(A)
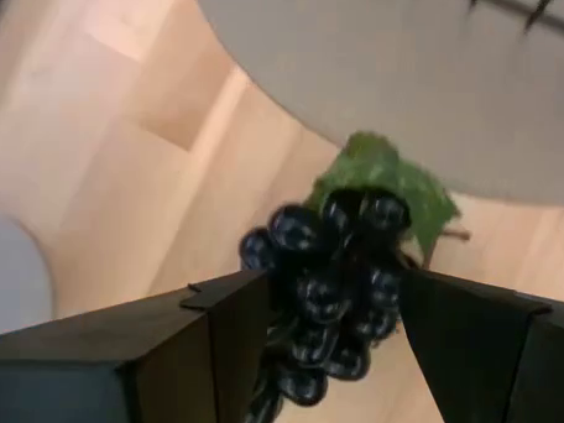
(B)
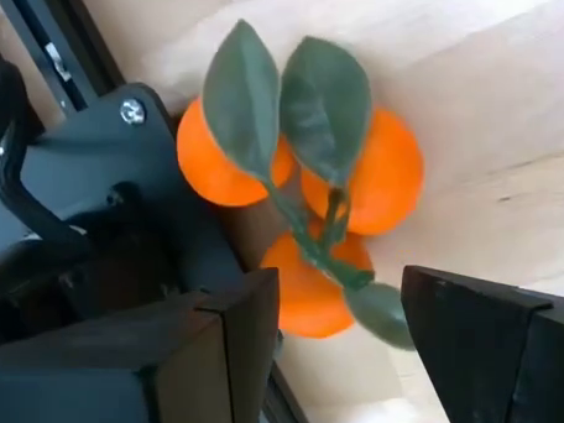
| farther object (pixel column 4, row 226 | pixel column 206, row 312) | Pixel column 4, row 226 |
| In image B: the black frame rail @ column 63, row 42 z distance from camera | 16.4cm |
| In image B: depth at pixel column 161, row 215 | 16.2cm |
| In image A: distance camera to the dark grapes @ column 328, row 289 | 11.7cm |
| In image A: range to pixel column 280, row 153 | 19.4cm |
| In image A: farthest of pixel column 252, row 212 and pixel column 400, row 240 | Pixel column 252, row 212 |
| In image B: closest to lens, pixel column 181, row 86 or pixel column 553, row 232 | Pixel column 553, row 232 |
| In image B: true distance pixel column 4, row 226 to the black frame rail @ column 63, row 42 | 8.4cm |
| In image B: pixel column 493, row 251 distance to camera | 14.2cm |
